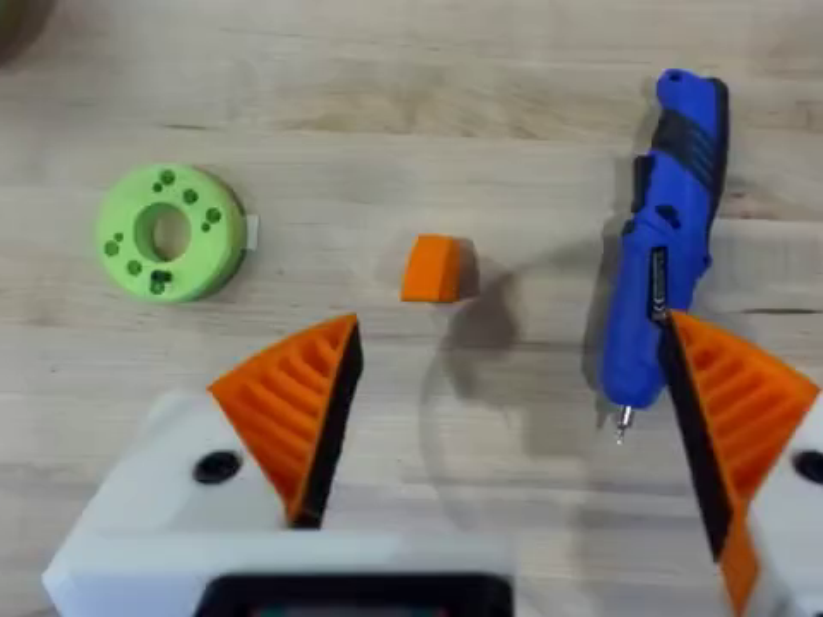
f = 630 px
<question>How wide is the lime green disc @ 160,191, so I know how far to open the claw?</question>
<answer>I'd estimate 3.7 in.</answer>
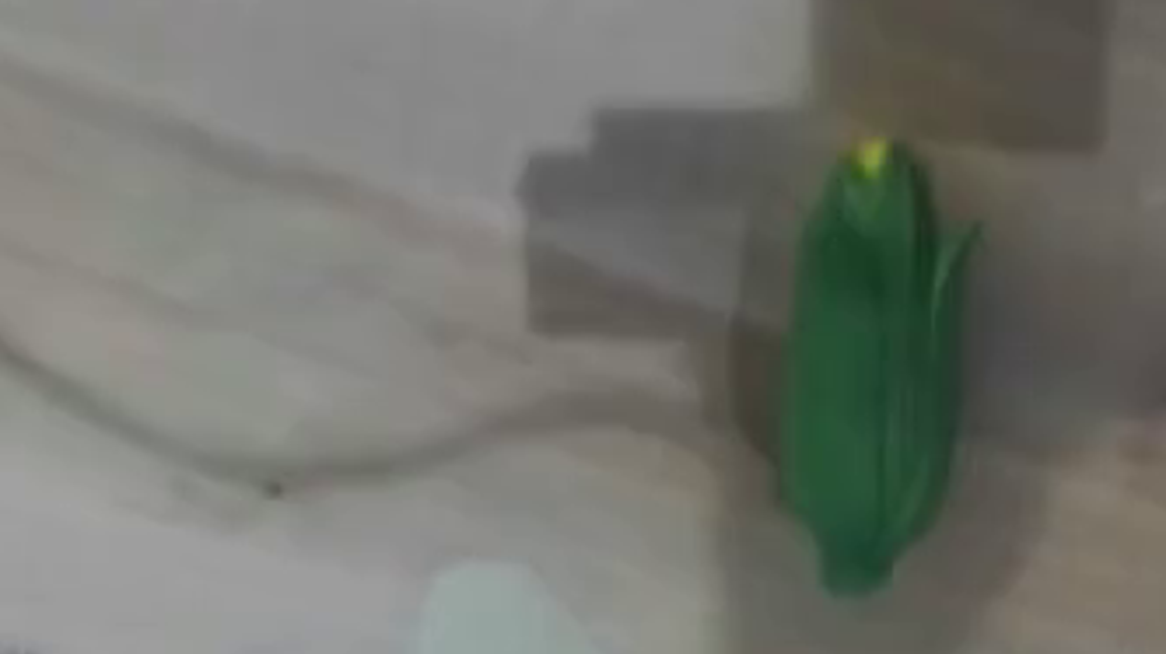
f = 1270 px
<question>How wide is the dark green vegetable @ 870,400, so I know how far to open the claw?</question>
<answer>I'd estimate 1.4 in.</answer>
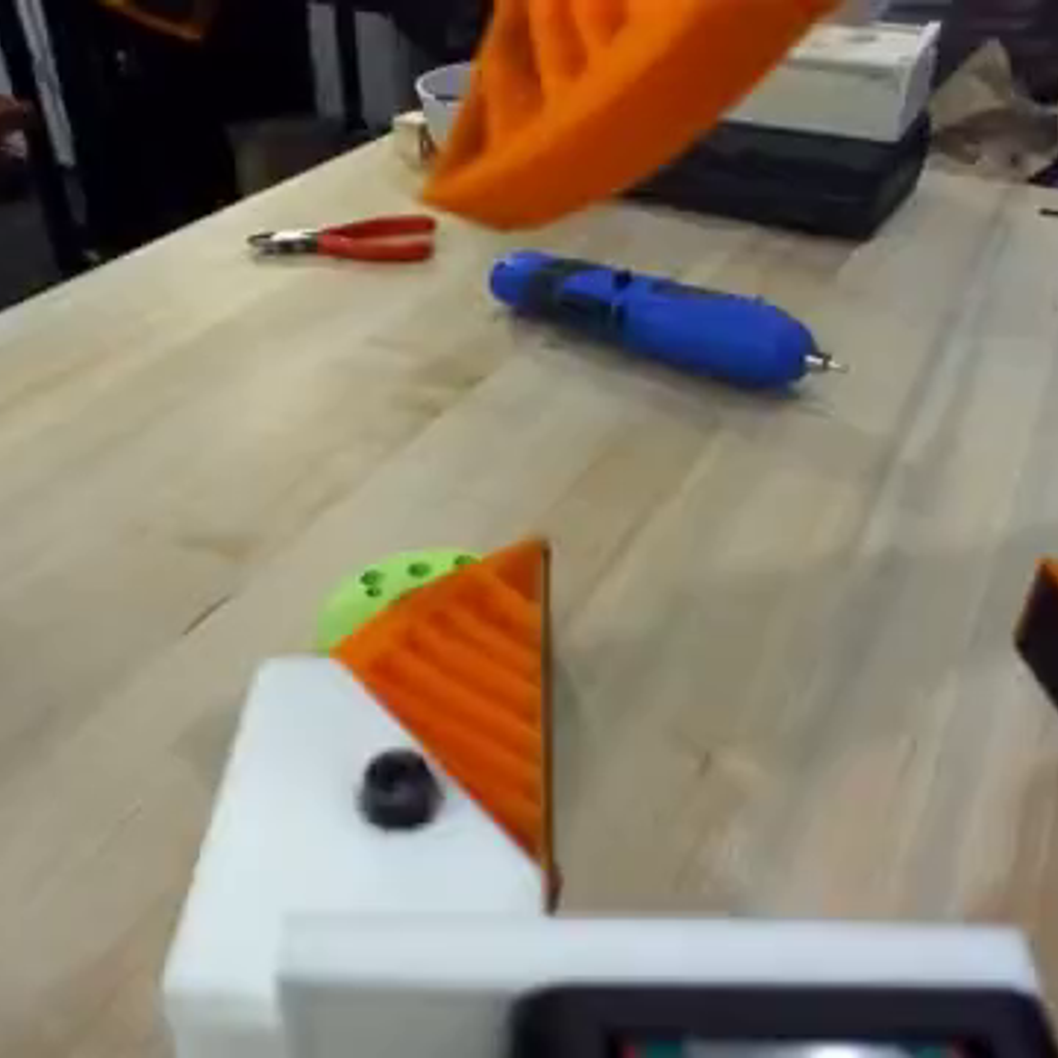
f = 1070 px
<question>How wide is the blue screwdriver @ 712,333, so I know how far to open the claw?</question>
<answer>I'd estimate 1.7 in.</answer>
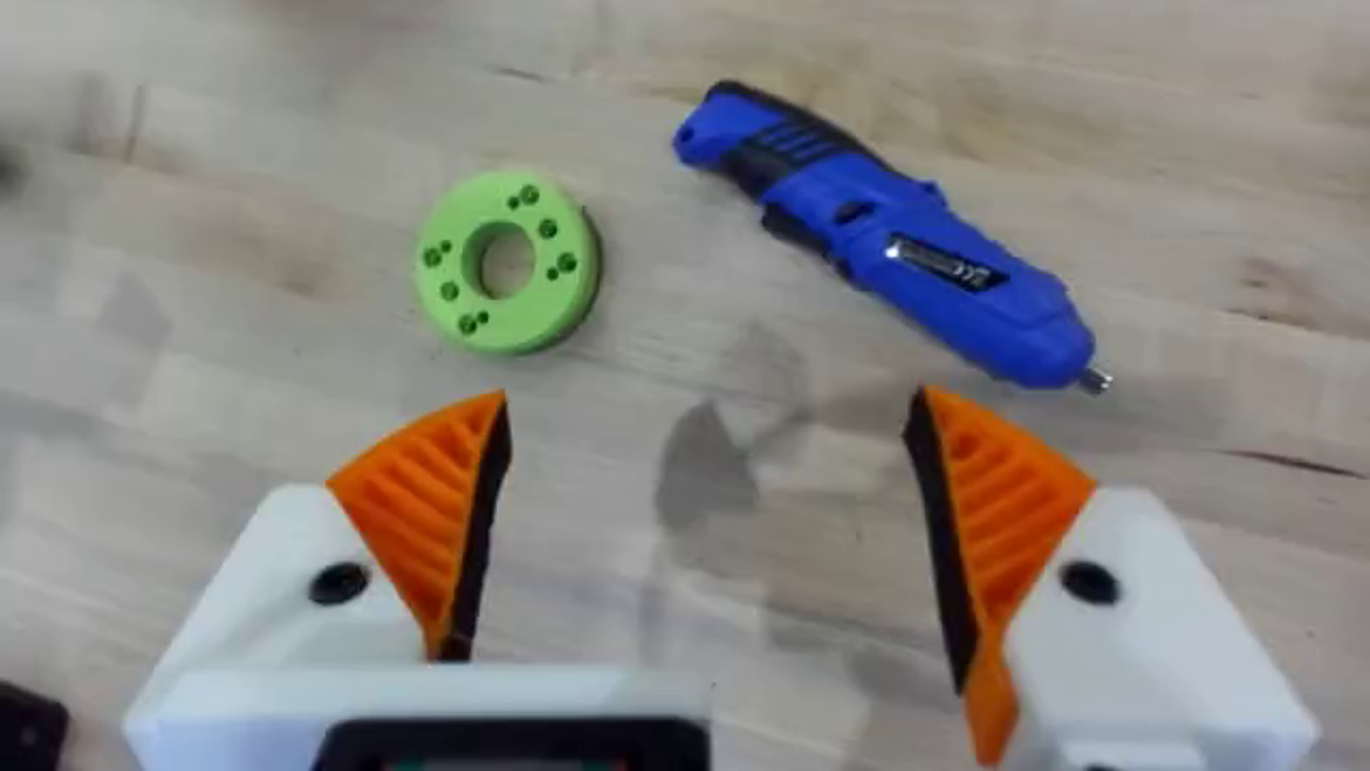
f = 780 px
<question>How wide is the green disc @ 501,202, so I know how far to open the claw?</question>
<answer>I'd estimate 3.6 in.</answer>
